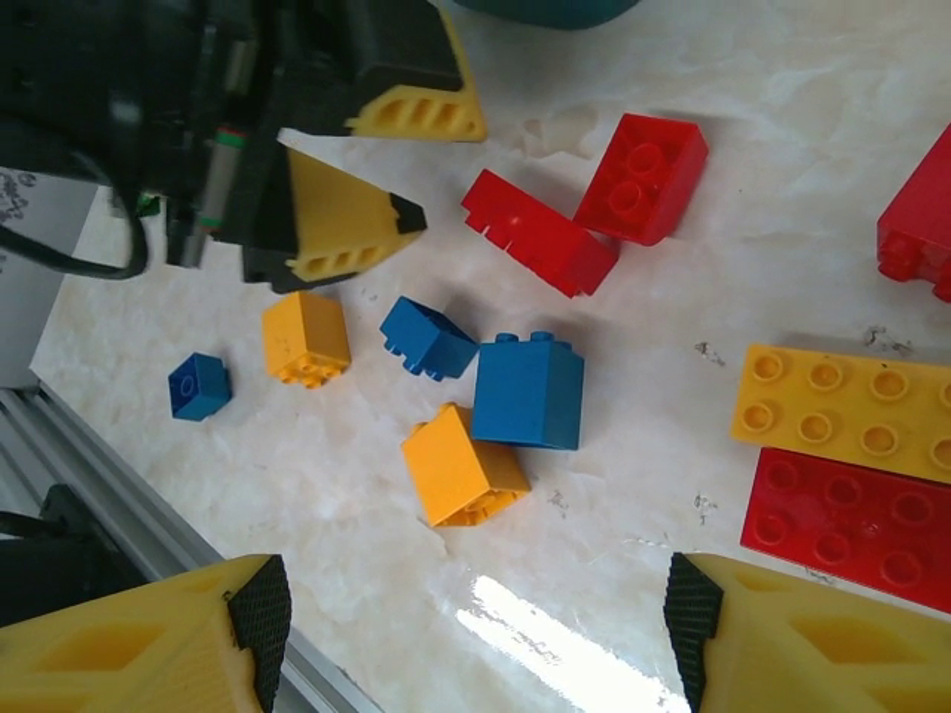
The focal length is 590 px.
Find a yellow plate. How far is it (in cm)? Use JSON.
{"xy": [840, 409], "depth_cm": 17.0}
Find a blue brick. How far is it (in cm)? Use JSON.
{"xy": [528, 389], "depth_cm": 21.7}
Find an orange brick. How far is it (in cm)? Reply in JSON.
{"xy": [464, 468], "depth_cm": 22.6}
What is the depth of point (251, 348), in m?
0.37
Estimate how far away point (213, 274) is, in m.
0.42
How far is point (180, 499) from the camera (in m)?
0.38
